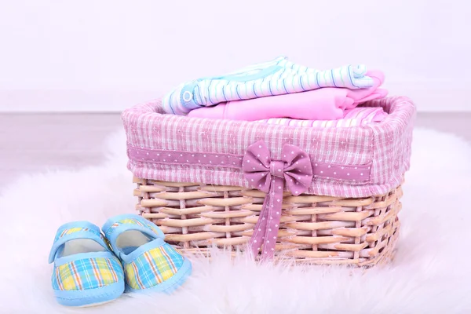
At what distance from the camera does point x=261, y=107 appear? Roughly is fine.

84 centimeters.

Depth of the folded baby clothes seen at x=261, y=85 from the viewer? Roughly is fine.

85 centimeters.

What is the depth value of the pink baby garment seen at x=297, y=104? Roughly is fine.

83 centimeters.

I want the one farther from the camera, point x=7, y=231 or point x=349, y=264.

Point x=7, y=231.

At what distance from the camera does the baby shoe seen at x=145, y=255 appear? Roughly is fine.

77 centimeters.

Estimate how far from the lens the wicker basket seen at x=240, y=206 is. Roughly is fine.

81 centimeters.

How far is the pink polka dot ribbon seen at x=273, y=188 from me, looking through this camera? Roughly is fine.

78 centimeters.

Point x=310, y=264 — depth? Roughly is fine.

80 centimeters.

